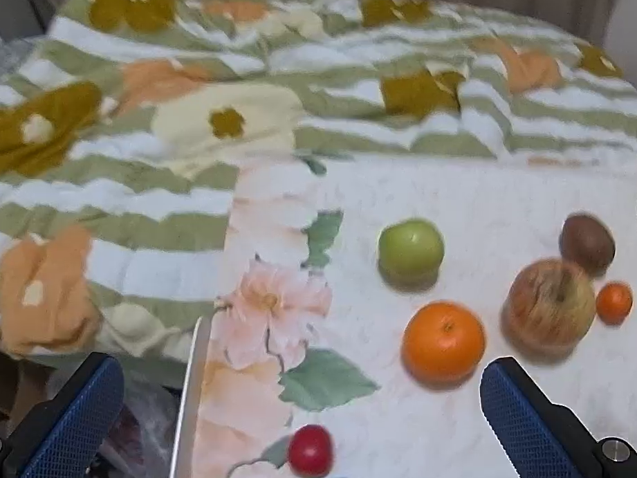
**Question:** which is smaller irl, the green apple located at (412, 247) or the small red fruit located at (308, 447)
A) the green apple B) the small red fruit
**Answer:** B) the small red fruit

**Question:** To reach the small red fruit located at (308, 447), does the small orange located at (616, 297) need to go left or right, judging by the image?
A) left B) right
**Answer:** A) left

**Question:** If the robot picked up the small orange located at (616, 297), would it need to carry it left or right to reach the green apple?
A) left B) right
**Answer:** A) left

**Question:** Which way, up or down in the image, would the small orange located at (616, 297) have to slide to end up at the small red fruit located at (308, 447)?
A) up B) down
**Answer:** B) down

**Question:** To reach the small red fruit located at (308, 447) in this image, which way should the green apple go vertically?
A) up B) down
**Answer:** B) down

